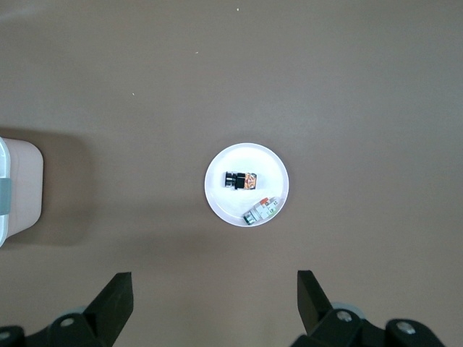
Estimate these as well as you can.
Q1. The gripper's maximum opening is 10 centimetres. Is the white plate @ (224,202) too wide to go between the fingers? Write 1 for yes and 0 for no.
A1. 1

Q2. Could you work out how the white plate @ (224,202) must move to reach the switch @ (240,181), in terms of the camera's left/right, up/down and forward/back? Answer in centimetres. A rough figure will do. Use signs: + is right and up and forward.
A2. [3, 5, -3]

